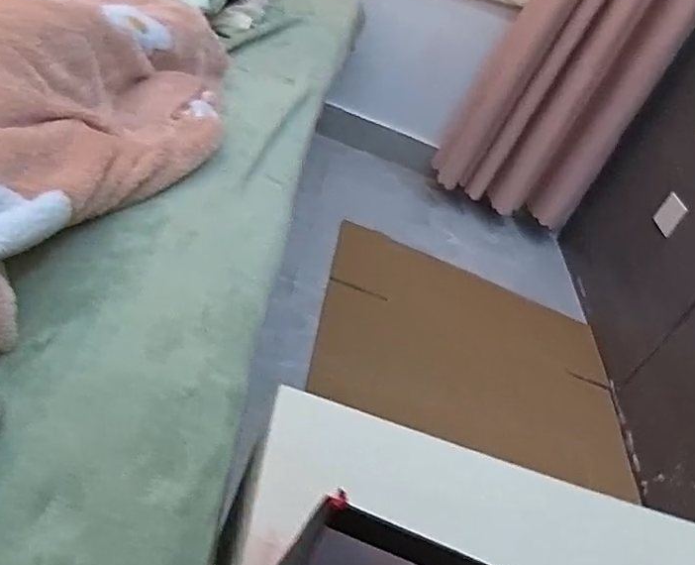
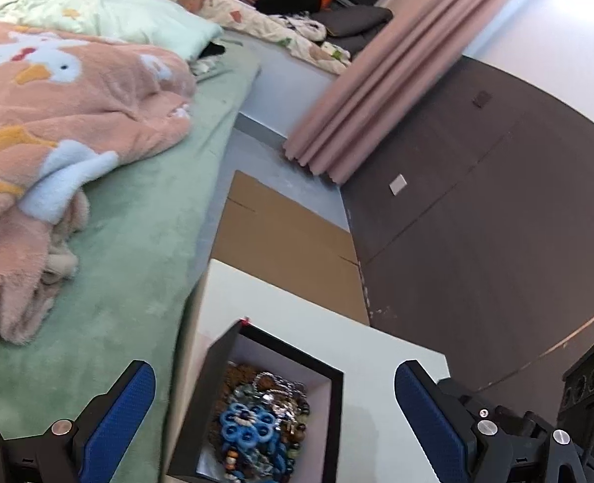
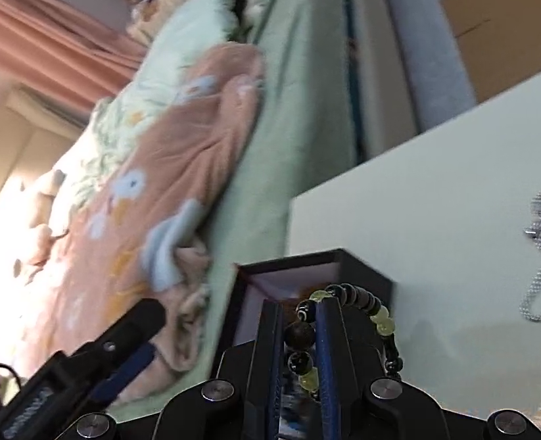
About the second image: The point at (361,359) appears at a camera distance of 0.35 m.
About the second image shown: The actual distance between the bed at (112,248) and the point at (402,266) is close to 1.09 m.
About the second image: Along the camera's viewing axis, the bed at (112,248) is 0.24 m out.
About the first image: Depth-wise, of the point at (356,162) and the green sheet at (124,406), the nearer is the green sheet at (124,406).
